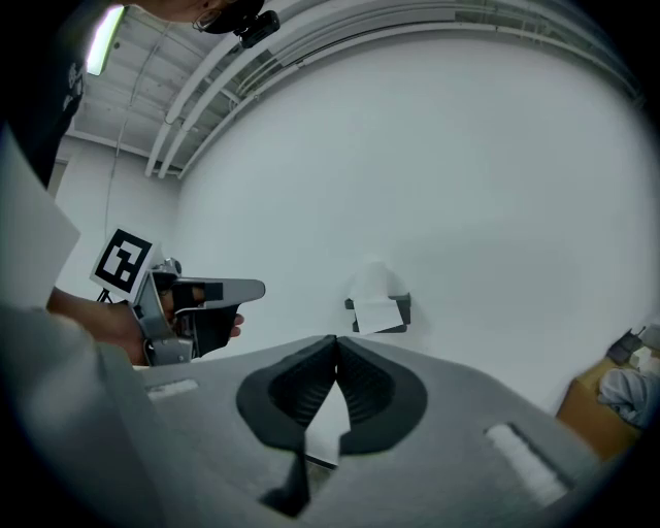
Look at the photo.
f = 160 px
depth at the point at column 442, row 273:
38.6 centimeters
depth at the point at column 205, row 152:
118.7 centimeters
depth at the roll at column 372, row 283:
46.8 centimeters
depth at the point at column 402, row 250:
43.6 centimeters
depth at the point at column 256, row 332:
69.8 centimeters
depth at the point at column 347, row 287:
50.7 centimeters
the roll at column 372, row 283 to the point at column 347, row 287 straight line:
8.7 centimeters
measured distance the point at column 205, row 152 to the point at column 332, row 212:
180.9 centimeters
